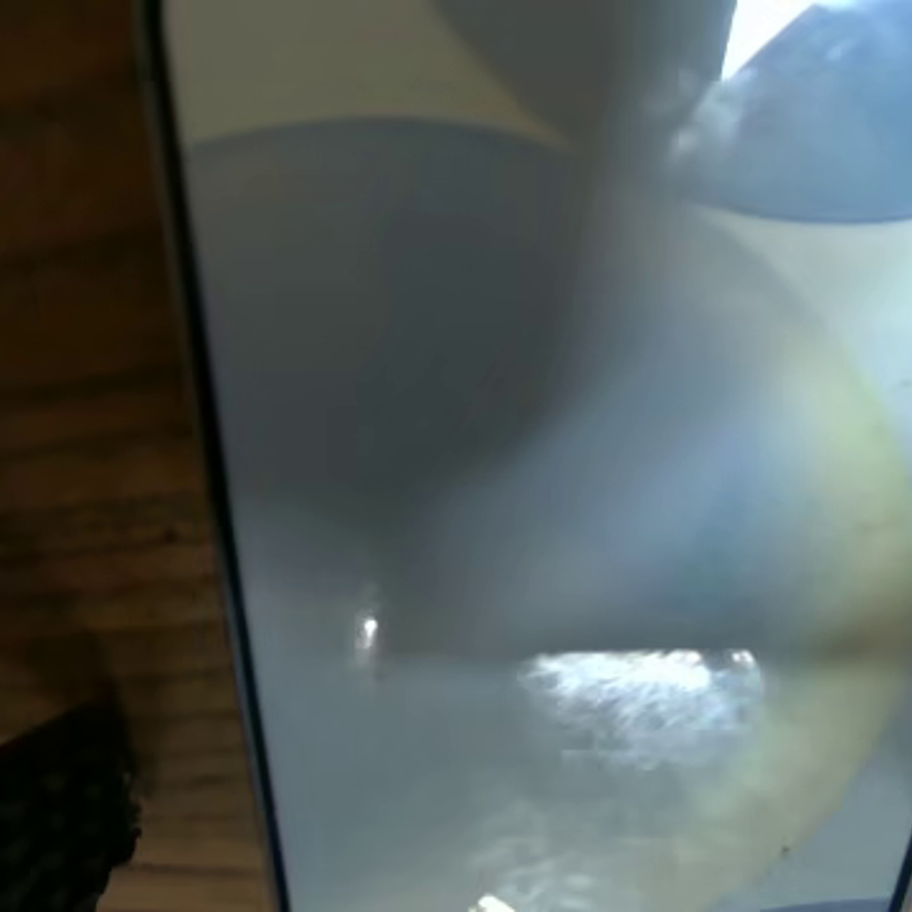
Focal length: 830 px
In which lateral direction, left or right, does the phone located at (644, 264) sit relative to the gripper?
I'd say right.
